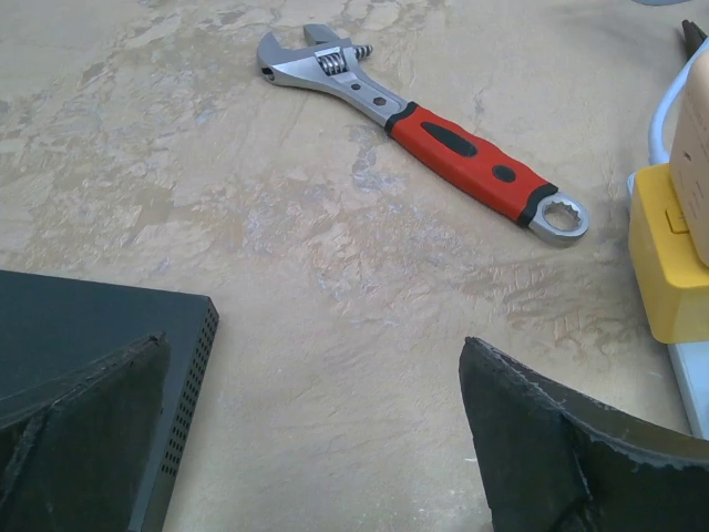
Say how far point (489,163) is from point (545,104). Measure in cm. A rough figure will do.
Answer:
I get 9 centimetres.
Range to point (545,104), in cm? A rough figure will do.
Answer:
It's roughly 34 centimetres from the lens.
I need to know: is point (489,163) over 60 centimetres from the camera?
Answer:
no
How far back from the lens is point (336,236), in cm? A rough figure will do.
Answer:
I'd estimate 27 centimetres.
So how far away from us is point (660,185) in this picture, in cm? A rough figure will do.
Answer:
Maybe 20 centimetres.
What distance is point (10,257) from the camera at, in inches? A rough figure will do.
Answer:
10 inches.
